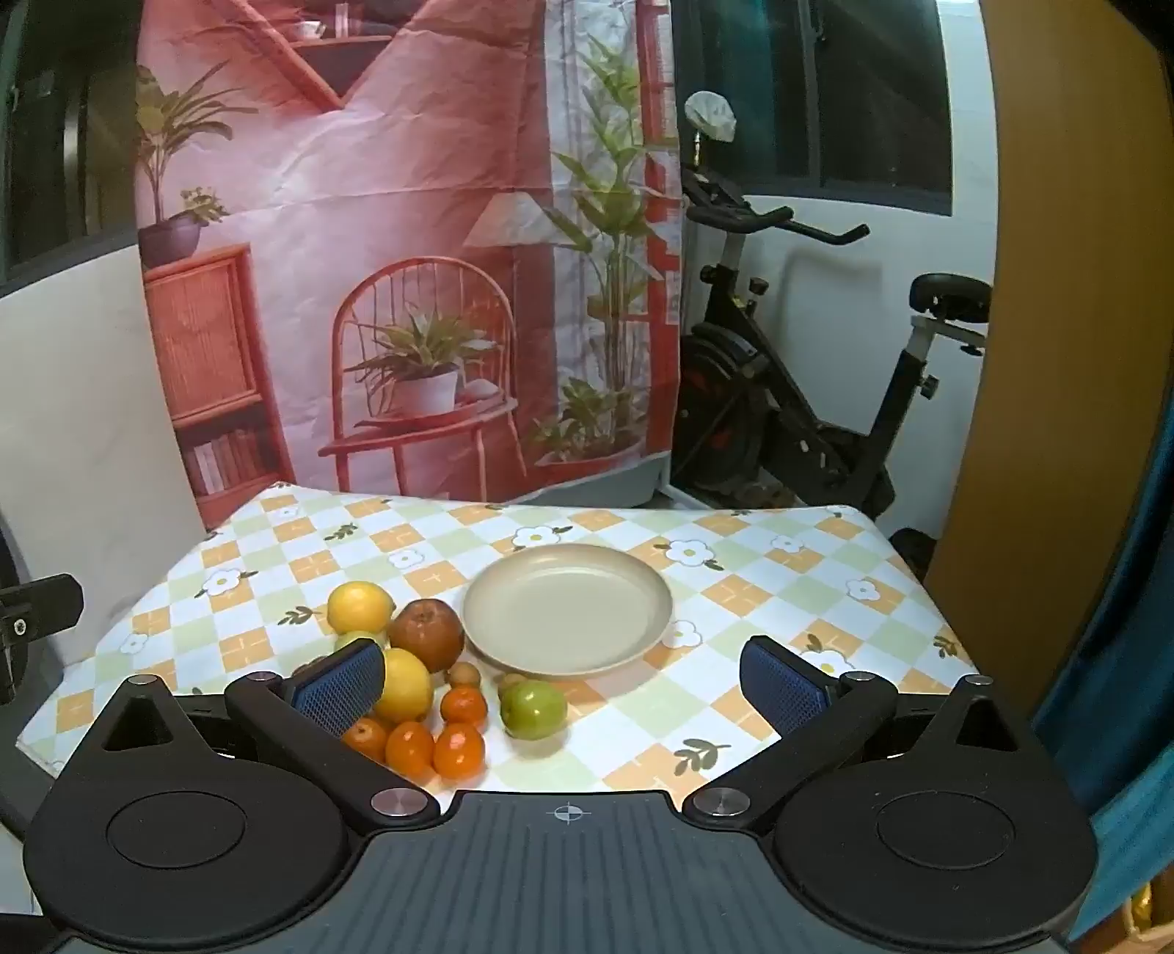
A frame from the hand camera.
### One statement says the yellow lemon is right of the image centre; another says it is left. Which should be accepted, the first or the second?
the second

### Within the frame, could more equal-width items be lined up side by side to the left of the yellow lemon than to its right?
no

